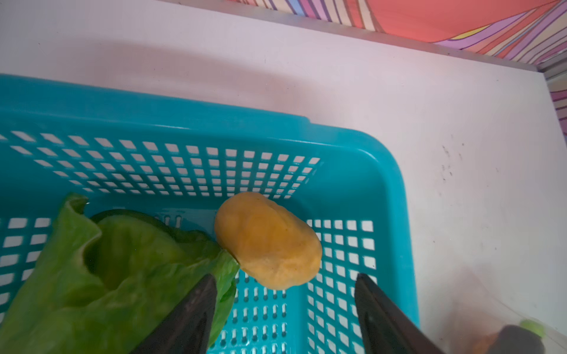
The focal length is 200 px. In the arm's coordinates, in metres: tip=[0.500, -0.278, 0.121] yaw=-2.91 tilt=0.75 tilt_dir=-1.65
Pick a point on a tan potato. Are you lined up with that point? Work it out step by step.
Tan potato: pixel (274, 245)
Spot straight below the gripper: (265, 269)
Error right in the image ≈ 0.006 m
Error up in the image ≈ 0.015 m
Image right, in the arm's axes = (cos(yaw), sin(yaw)) = (cos(-2.91), sin(-2.91)) = (-0.973, -0.230)
Image up, in the arm's axes = (-sin(yaw), cos(yaw)) = (0.230, -0.973)
Move = error right × image right + error up × image up = 0.006 × (-0.973, -0.230) + 0.015 × (0.230, -0.973) = (-0.002, -0.016) m
Goal = tip + move = (0.500, -0.278) + (-0.002, -0.016) = (0.498, -0.294) m
Distance to move = √((-0.002)² + (-0.016)²) = 0.016 m
Lined up (within 0.02 m)? 0.016 < 0.02, so yes
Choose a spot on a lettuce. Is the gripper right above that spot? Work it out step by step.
Lettuce: pixel (119, 266)
Spot straight below the gripper: (265, 269)
Error right in the image ≈ -0.077 m
Error up in the image ≈ 0.010 m
Image right, in the arm's axes = (cos(yaw), sin(yaw)) = (cos(-2.91), sin(-2.91)) = (-0.973, -0.230)
Image up, in the arm's axes = (-sin(yaw), cos(yaw)) = (0.230, -0.973)
Move = error right × image right + error up × image up = -0.077 × (-0.973, -0.230) + 0.010 × (0.230, -0.973) = (0.077, 0.008) m
Goal = tip + move = (0.500, -0.278) + (0.077, 0.008) = (0.577, -0.270) m
Distance to move = √(0.077² + 0.008²) = 0.077 m
Lined up (within 0.02 m)? 0.077 ≥ 0.02, so no
